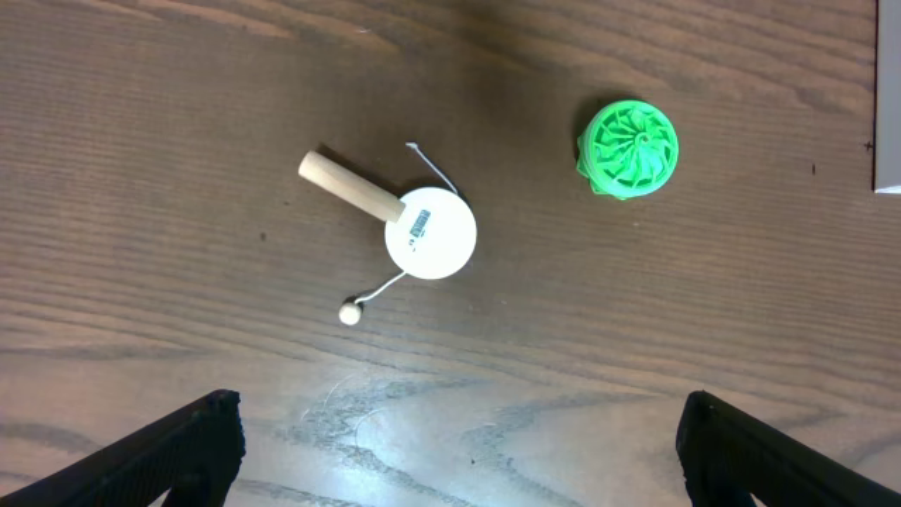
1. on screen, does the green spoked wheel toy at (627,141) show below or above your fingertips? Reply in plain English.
The green spoked wheel toy at (627,141) appears above the fingertips in the image.
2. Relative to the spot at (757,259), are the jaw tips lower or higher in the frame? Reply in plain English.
In the frame, the jaw tips appear lower than the spot at (757,259).
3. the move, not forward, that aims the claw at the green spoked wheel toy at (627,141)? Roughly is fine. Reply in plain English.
Needs 0.09 m to the right and 0.02 m up to point at the green spoked wheel toy at (627,141).
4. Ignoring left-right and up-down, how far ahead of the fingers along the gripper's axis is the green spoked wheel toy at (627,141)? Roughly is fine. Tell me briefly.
0.17 m from the fingertips.
